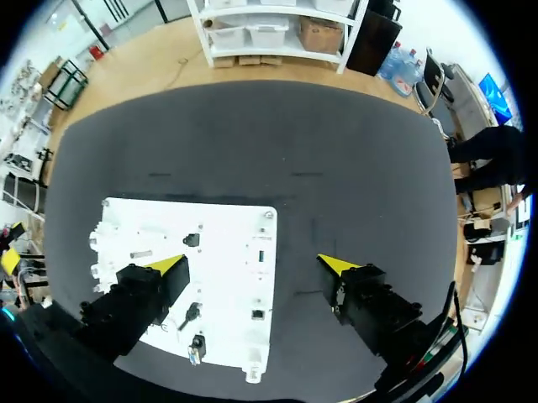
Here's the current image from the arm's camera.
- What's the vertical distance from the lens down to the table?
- ~22.7 cm
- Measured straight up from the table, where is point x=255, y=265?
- ~2.8 cm
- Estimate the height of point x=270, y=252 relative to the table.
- ~3.0 cm
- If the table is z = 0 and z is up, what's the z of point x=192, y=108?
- ~0.0 cm
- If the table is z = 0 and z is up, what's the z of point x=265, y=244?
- ~3.0 cm
